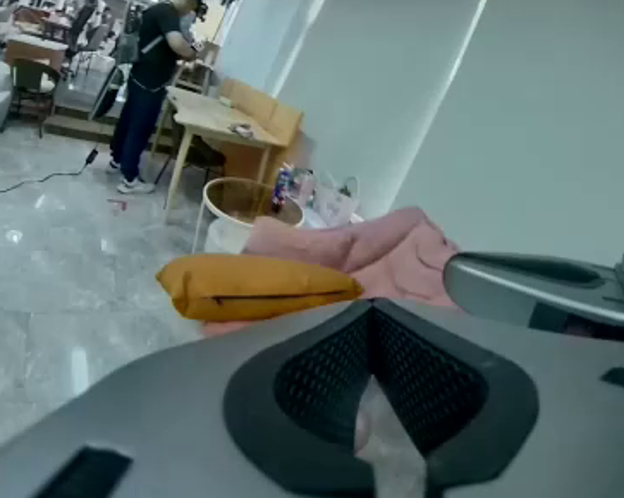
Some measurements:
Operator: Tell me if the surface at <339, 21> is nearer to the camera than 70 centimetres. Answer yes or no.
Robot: no
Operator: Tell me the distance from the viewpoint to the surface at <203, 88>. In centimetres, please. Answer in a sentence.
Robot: The z-distance from the camera to the surface at <203, 88> is 295.5 centimetres.
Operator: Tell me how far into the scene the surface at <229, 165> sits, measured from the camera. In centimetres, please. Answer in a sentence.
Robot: From the viewpoint of this photo, the surface at <229, 165> is 243.1 centimetres away.
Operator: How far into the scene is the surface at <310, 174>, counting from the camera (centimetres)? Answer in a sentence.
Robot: The depth of the surface at <310, 174> is 175.1 centimetres.
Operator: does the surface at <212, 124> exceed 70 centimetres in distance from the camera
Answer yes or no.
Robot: yes
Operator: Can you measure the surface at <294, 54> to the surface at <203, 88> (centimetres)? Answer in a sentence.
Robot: The distance separating the surface at <294, 54> and the surface at <203, 88> is roughly 155.7 centimetres.
